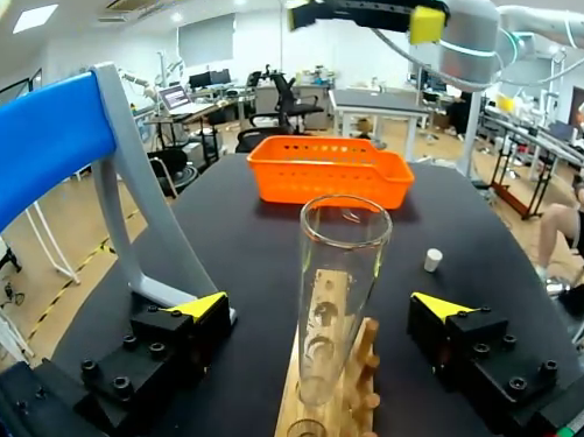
Camera distance of the small white stopper at (x=433, y=260)?
Options: 11.2 in | 7.4 in

11.2 in

Who's farther from the camera here, the surface at (x=175, y=48) or the surface at (x=192, y=153)?
Options: the surface at (x=175, y=48) | the surface at (x=192, y=153)

the surface at (x=175, y=48)

Between the orange basket at (x=329, y=169) and the surface at (x=241, y=269), what's closest to the camera?
Options: the surface at (x=241, y=269) | the orange basket at (x=329, y=169)

the surface at (x=241, y=269)

What's the z-distance of the surface at (x=445, y=288) from the camera?
Options: 10.6 in | 6.3 in | 17.9 in

10.6 in

Could you estimate how far the surface at (x=149, y=112) is from the camera?
Options: 99.6 in | 45.6 in

99.6 in

